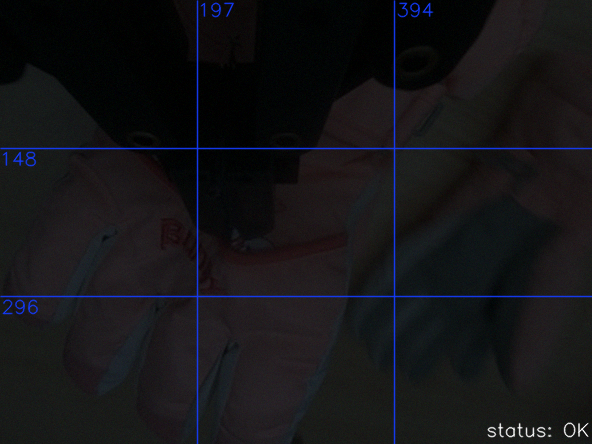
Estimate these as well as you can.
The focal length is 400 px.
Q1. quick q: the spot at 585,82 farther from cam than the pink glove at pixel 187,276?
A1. Yep

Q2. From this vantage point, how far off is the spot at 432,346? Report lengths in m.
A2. 0.269

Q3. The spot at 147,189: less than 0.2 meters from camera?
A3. Yep

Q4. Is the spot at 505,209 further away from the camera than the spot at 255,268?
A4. Yep

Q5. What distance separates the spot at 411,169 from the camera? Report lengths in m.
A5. 0.223

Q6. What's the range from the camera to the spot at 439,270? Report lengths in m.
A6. 0.230

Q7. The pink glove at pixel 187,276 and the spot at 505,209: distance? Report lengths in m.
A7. 0.163

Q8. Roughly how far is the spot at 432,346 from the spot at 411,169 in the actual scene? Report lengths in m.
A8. 0.123

